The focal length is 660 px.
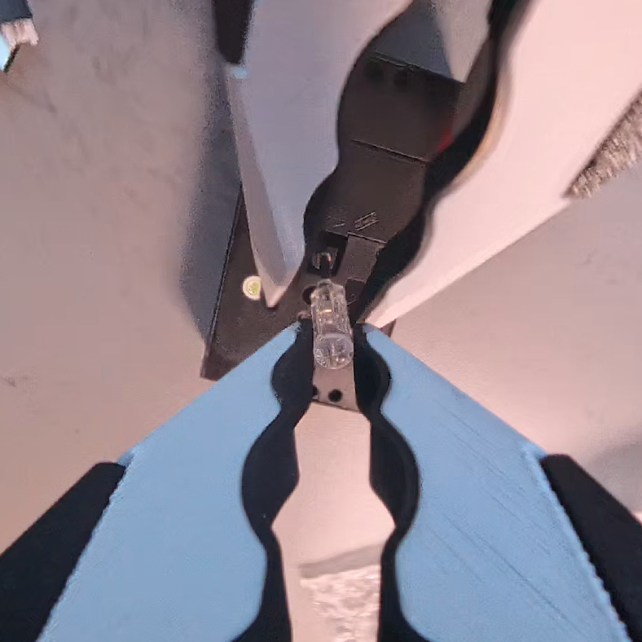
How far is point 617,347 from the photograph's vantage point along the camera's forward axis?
24.0 centimetres

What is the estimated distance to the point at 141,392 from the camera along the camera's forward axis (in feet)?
0.783

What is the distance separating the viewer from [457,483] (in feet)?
0.291

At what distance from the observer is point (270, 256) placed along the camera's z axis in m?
0.154

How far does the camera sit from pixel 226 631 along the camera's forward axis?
67 millimetres

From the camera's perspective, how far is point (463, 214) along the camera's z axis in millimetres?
136

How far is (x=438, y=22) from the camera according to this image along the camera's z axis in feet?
0.672

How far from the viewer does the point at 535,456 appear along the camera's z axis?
9.4 centimetres

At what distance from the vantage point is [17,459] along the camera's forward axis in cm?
24.5
